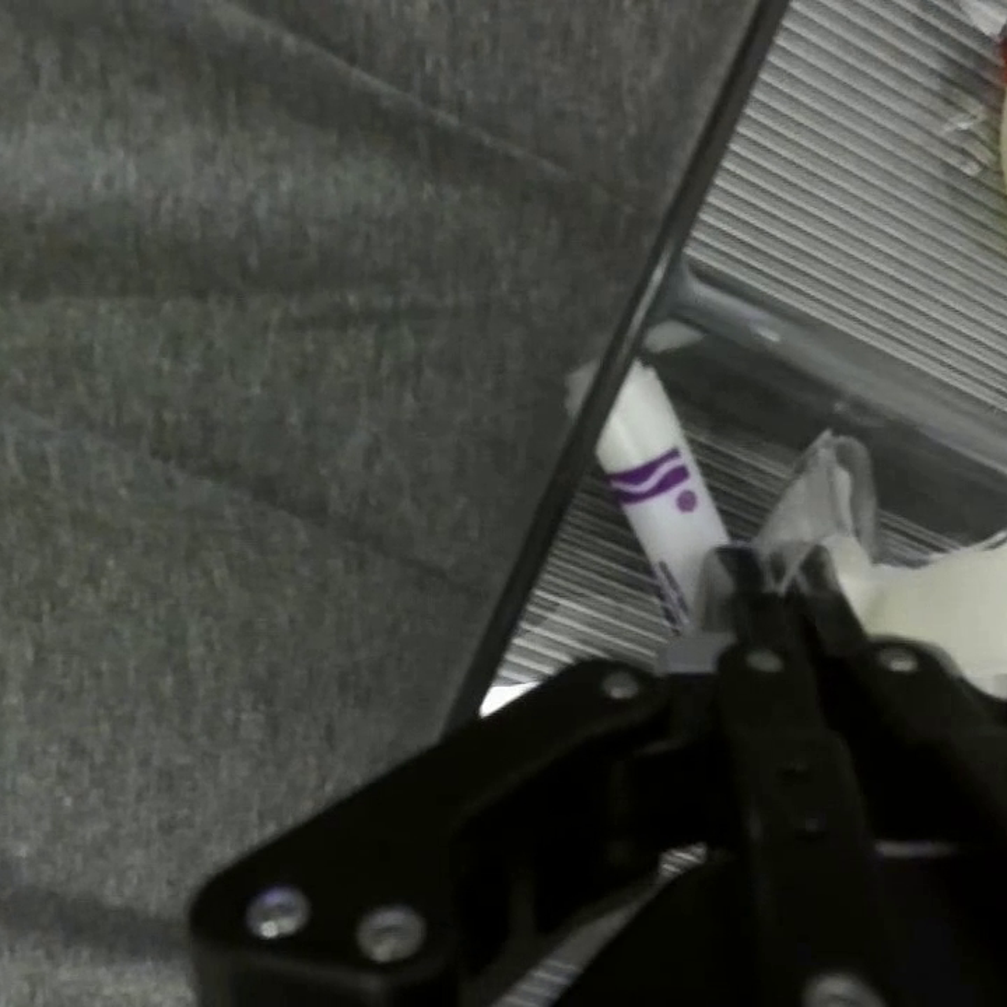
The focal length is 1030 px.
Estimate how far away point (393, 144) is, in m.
0.18
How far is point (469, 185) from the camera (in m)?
0.18
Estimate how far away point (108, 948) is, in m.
0.20
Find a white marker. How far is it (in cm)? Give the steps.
Location: (652, 477)
Edge pixels: (624, 513), (702, 479)
Size in pixels = √((702 − 624)² + (513 − 479)²) = 85 px
True size ≈ 1.6 cm
Depth = focal length × true size / size in pixels = 1030 × 1.6 / 85 = 19.4 cm
